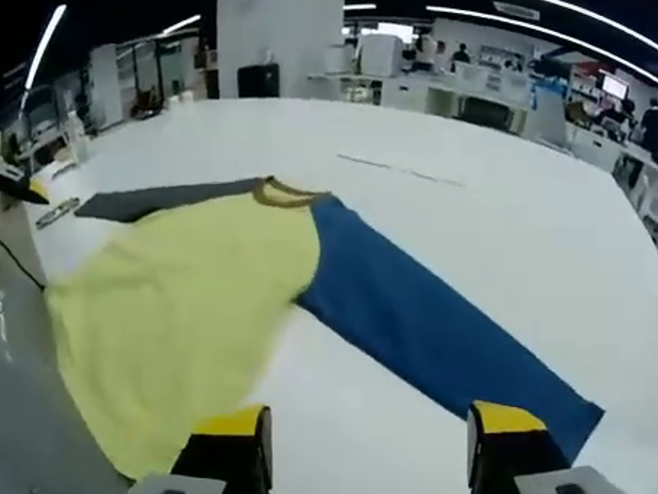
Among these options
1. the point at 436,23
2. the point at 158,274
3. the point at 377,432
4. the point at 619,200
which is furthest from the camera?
the point at 436,23

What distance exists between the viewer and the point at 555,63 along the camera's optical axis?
3613 mm

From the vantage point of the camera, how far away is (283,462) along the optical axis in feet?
0.56

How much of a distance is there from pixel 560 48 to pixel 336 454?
265.07 inches

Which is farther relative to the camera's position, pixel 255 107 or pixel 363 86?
pixel 363 86

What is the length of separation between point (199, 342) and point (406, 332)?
0.19m

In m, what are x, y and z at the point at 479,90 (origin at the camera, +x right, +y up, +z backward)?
(1.093, 1.239, -1.930)

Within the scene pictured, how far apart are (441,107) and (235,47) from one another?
7.252ft

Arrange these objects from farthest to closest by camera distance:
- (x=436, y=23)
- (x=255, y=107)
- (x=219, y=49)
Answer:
1. (x=436, y=23)
2. (x=219, y=49)
3. (x=255, y=107)

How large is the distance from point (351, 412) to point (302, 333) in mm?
87

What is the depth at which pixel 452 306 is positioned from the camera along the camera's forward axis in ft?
0.93

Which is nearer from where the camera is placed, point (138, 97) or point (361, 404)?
point (361, 404)

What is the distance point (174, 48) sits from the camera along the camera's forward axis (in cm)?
440.1

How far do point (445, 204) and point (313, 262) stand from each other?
243 mm

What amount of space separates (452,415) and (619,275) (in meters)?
0.37

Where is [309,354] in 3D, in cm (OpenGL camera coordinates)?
(-1.8, -9.0, -24.9)

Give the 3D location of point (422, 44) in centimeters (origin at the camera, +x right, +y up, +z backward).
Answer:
(121.5, 297.5, -357.5)

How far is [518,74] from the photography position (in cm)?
171.9

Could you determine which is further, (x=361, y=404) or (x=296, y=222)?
(x=296, y=222)

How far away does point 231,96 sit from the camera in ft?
9.80

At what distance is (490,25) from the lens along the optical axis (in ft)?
14.15

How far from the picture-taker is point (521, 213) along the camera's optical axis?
0.44 m

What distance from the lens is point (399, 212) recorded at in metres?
0.43
